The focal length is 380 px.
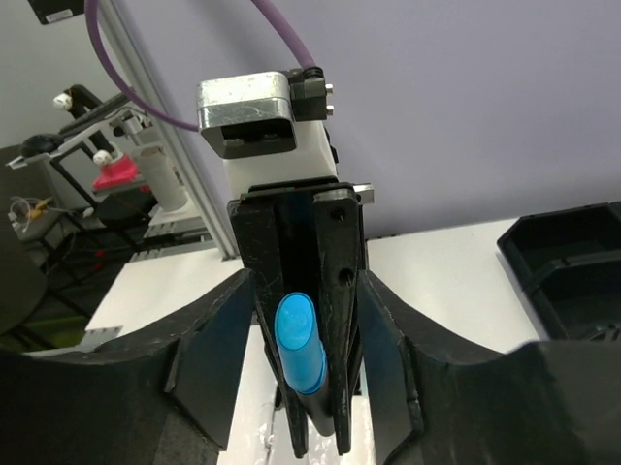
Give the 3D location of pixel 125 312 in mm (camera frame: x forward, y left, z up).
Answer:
(820, 419, -180)

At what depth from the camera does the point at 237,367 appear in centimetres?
12.1

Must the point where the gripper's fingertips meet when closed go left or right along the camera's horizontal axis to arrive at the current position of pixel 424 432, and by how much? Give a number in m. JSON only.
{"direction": "right", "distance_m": 0.023}

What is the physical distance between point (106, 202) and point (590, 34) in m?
1.80

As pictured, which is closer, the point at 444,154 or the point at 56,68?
the point at 444,154

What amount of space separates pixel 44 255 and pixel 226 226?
7.423 feet

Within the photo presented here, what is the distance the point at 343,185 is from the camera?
195 mm

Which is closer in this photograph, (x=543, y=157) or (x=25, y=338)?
(x=543, y=157)

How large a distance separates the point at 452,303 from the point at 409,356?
62.2 cm

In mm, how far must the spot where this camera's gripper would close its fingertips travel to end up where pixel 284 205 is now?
60

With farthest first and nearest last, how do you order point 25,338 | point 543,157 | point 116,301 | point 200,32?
point 25,338, point 116,301, point 543,157, point 200,32

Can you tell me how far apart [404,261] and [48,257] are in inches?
103.34

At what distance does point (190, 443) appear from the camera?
81mm

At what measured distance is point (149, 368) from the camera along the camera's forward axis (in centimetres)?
6.1

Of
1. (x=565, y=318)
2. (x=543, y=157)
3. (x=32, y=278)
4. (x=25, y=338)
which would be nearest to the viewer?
(x=565, y=318)

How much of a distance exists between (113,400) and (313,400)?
127 millimetres

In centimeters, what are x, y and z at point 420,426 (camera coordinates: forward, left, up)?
(6.1, -1.6, -3.2)

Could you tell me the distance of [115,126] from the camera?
2.910 feet

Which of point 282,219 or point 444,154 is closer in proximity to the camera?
point 282,219

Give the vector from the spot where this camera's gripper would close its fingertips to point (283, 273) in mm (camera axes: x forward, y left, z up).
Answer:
(49, 12, -4)

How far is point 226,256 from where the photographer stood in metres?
0.89

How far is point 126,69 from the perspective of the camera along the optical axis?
2.087ft

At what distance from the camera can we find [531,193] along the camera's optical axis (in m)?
0.79

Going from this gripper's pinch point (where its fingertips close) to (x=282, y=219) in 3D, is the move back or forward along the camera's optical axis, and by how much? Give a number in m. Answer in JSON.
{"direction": "forward", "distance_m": 0.051}

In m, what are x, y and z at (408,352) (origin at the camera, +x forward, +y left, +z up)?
(0.072, -0.017, -0.023)

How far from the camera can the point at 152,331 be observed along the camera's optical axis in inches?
3.33

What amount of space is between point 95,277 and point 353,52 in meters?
2.44
